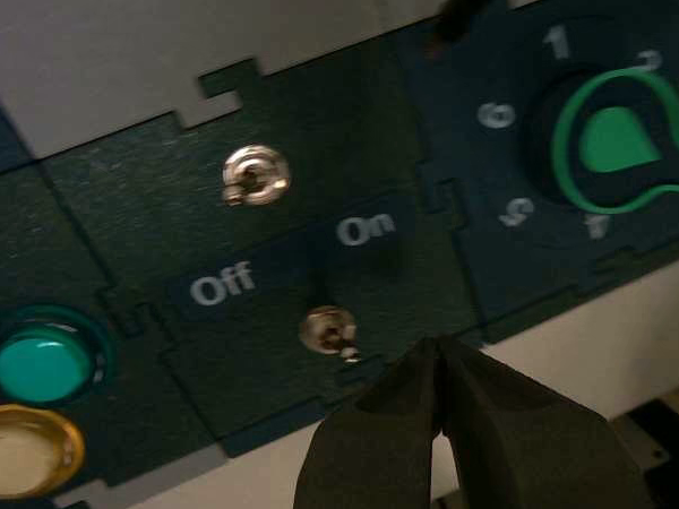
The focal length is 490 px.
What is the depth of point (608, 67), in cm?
15.5
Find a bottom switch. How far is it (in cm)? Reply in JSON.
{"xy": [327, 330], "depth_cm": 15.9}
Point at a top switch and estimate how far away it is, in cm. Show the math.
Pixel: (256, 175)
Endpoints: (222, 175), (290, 175)
Size in the image = 290 - 222 = 68 px
Actual size ≈ 1.9 cm
Depth = focal length * actual size / size in the image = 490 * 1.9 / 68 = 13.7 cm
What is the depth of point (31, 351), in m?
0.132
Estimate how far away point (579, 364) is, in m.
0.307
